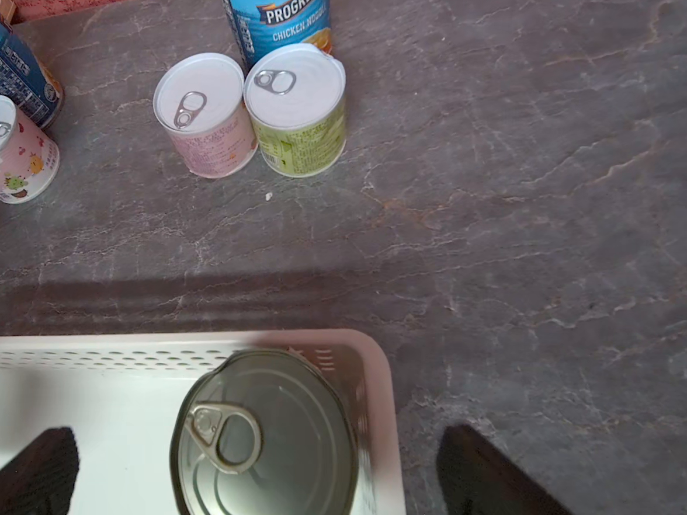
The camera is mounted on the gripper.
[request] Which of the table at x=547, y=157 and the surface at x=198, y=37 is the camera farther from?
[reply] the surface at x=198, y=37
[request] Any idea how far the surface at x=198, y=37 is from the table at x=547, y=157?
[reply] 0.342 m
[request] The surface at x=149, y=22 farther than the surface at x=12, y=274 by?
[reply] 0.108 m
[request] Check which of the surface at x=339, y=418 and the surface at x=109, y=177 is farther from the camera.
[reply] the surface at x=109, y=177
